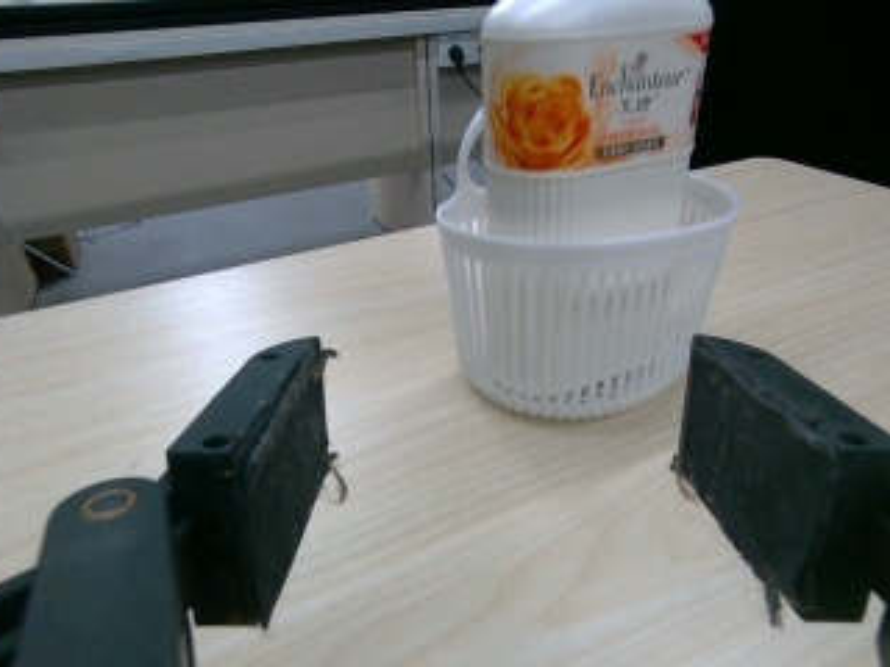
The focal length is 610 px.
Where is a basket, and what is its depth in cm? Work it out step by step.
Location: (574, 312)
Endpoints: (455, 310), (710, 292)
Size in pixels = sqrt((710 - 455)^2 + (310 - 292)^2) = 256 px
Physical size ≈ 11.9 cm
Depth = focal length * physical size / size in pixels = 610 * 11.9 / 256 = 28.4 cm
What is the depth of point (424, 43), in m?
1.563
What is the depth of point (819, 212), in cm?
54.5
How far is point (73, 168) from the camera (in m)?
1.385
